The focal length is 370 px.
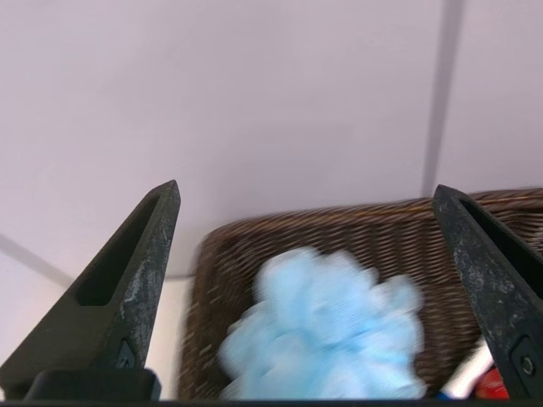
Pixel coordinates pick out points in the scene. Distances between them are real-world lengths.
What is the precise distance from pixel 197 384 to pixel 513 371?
0.694ft

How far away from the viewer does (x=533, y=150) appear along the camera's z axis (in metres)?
0.232

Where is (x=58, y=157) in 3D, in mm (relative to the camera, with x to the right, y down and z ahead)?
(-150, -32, 258)

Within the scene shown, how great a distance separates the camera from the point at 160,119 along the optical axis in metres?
0.225

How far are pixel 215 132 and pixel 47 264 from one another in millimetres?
289

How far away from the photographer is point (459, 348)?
29.5 cm

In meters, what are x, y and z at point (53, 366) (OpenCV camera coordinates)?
(-0.036, 0.027, 0.061)

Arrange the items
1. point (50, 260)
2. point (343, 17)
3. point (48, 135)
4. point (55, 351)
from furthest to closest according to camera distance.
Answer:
1. point (50, 260)
2. point (48, 135)
3. point (343, 17)
4. point (55, 351)

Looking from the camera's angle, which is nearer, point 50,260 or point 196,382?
point 196,382

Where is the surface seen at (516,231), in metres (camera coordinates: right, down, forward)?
(0.191, 0.022, 0.279)

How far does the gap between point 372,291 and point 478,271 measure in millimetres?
160

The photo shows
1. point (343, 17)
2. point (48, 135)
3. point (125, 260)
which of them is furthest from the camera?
point (48, 135)

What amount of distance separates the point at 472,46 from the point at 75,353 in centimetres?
20.4

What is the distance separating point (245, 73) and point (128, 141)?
0.097m

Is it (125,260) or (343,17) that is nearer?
(125,260)

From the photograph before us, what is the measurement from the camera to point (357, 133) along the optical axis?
0.228 m

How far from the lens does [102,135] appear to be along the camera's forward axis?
0.238m

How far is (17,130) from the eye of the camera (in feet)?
0.780

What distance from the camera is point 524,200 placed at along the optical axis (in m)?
0.258

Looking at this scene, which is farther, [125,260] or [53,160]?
[53,160]

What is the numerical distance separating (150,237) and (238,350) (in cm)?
17.2

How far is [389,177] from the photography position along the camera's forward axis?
0.853ft

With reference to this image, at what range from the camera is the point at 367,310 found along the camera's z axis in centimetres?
23.7
